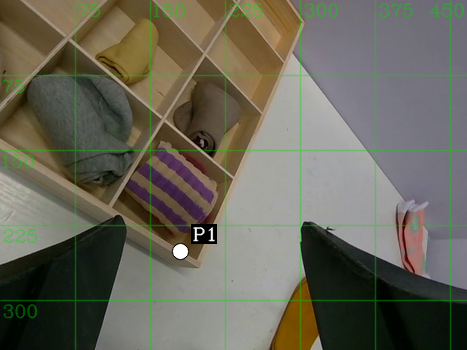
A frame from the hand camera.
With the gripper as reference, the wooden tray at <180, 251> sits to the left.
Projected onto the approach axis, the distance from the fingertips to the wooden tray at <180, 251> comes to 68 millimetres.
